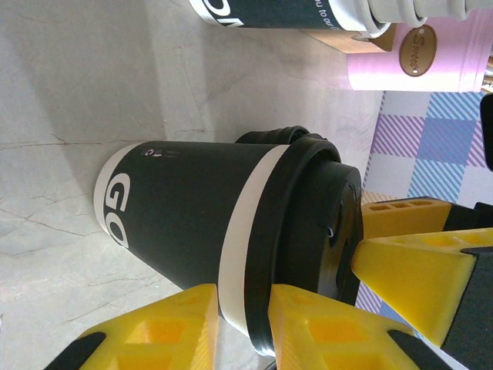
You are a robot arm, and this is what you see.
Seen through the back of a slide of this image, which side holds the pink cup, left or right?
Left.

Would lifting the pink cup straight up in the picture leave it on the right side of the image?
Yes.

